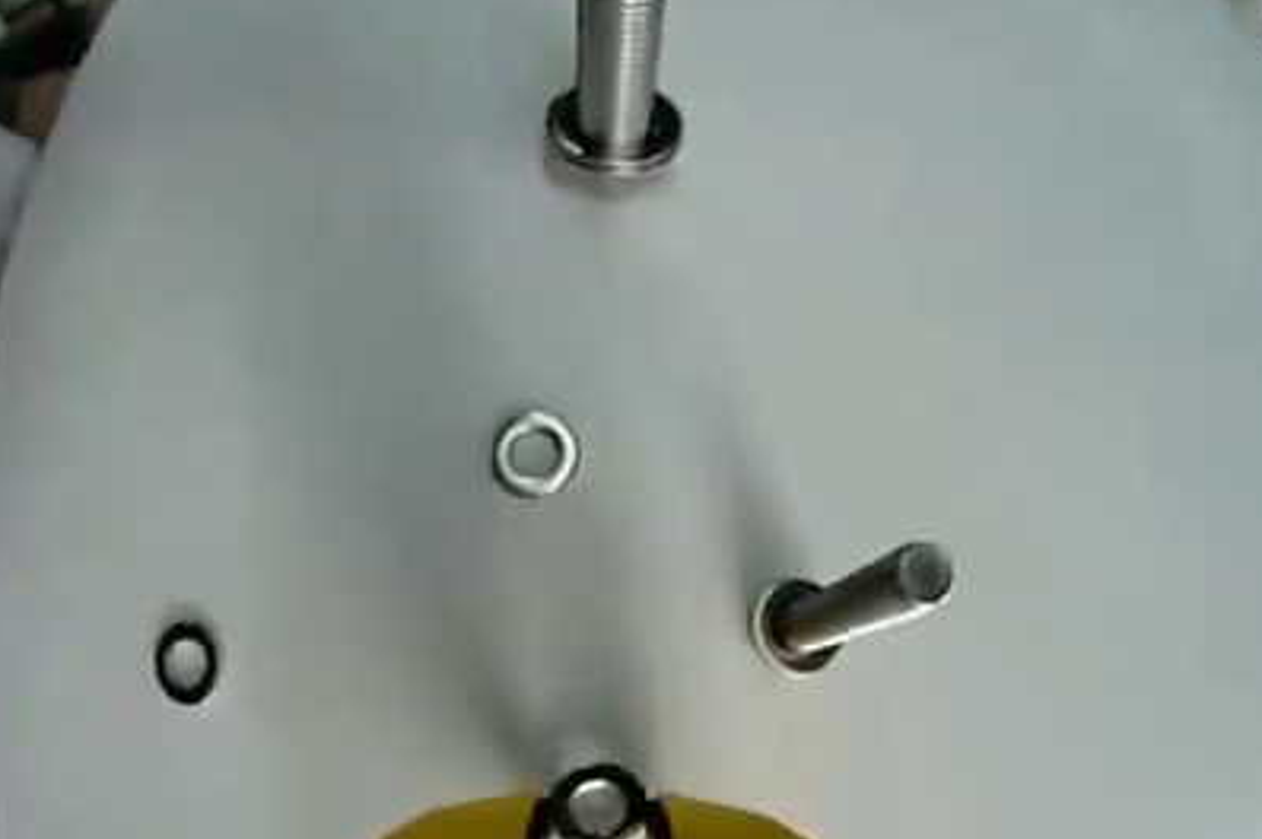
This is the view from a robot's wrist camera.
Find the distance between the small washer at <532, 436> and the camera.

I'd say 14.6 cm.

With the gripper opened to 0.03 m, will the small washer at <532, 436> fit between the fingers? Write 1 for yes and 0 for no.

1

